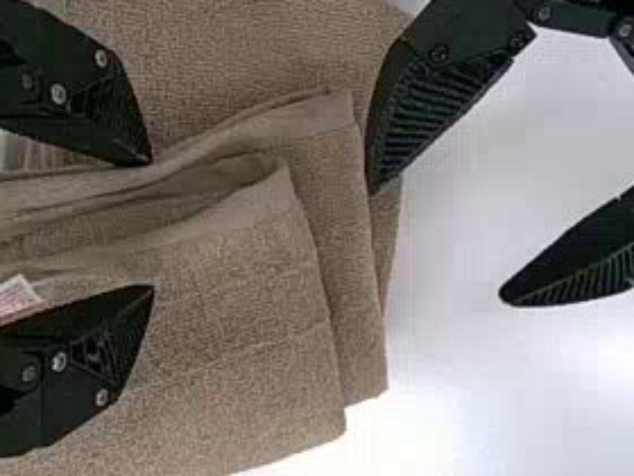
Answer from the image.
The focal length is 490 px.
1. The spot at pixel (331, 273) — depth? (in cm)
25 centimeters
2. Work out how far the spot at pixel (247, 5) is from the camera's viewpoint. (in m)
0.23 meters
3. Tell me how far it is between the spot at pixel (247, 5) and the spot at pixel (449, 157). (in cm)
15 centimeters
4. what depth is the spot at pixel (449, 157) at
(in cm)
30 centimeters
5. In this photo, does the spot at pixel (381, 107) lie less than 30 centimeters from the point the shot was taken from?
yes
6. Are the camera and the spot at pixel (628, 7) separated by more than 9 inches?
no
